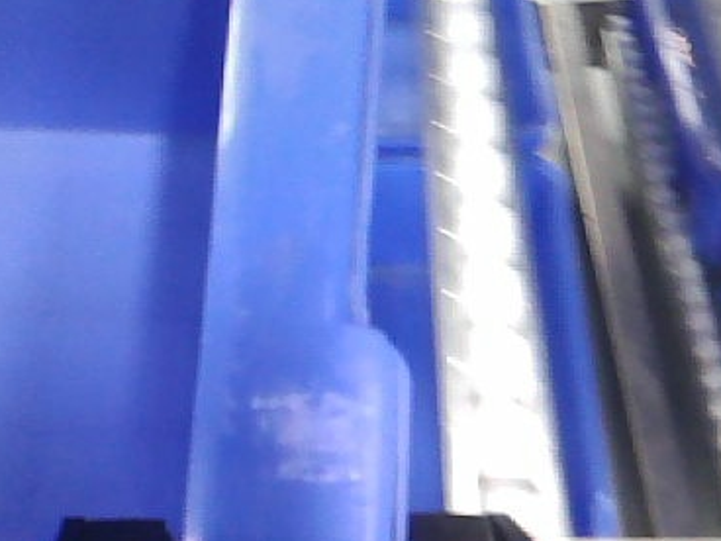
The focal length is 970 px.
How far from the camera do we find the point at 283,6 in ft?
0.388

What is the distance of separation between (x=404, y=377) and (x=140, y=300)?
19.0 cm

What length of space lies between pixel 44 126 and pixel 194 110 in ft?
0.160

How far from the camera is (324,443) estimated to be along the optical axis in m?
0.103

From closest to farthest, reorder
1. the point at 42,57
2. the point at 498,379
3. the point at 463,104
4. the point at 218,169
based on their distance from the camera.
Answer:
the point at 218,169 < the point at 42,57 < the point at 498,379 < the point at 463,104

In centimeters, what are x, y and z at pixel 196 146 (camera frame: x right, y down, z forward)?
(-5.2, -4.0, 30.8)

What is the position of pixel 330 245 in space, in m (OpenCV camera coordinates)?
(-0.004, -0.003, 0.114)

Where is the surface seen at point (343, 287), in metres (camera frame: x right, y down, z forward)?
(-0.002, 0.002, 0.112)

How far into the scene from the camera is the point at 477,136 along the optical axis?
49.0 centimetres

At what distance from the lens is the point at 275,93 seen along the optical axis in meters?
0.114

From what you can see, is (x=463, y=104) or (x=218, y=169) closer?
(x=218, y=169)

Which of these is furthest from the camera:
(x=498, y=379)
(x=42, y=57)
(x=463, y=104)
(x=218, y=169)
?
(x=463, y=104)

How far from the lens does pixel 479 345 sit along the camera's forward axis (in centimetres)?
41.3

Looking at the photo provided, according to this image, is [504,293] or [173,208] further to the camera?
[504,293]

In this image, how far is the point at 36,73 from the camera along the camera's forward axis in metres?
0.271

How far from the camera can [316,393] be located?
105mm

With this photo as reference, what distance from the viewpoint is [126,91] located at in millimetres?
279

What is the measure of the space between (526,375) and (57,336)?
0.207 metres

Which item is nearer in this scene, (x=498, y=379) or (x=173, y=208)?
(x=173, y=208)

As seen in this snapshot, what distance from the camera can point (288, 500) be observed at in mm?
99

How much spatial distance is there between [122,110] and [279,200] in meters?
0.189

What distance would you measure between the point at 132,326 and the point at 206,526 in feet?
0.635

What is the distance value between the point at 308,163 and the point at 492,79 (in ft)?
1.403
